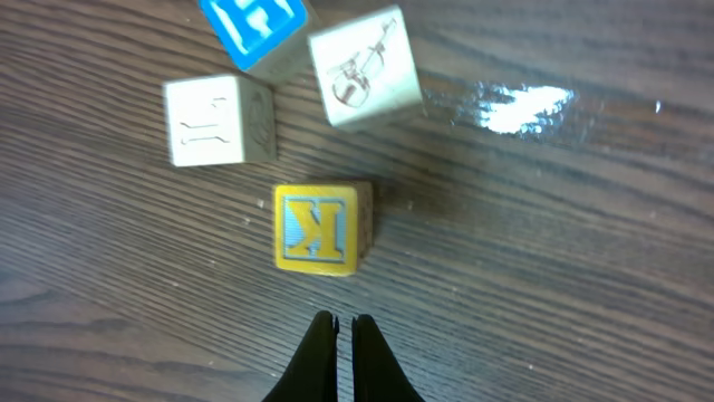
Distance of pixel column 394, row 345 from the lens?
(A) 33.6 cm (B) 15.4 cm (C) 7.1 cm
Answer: (B) 15.4 cm
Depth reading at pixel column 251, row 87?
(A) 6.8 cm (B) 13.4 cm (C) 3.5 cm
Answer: (B) 13.4 cm
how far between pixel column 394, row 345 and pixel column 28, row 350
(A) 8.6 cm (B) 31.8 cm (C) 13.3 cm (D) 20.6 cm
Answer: (D) 20.6 cm
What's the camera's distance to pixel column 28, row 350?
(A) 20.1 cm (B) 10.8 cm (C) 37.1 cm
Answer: (A) 20.1 cm
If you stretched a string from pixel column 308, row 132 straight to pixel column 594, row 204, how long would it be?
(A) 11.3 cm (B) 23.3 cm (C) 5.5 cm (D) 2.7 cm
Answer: (A) 11.3 cm
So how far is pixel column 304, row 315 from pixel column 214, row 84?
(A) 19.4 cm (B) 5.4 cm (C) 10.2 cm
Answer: (C) 10.2 cm
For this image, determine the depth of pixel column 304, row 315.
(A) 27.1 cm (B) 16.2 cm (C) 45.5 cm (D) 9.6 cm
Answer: (B) 16.2 cm
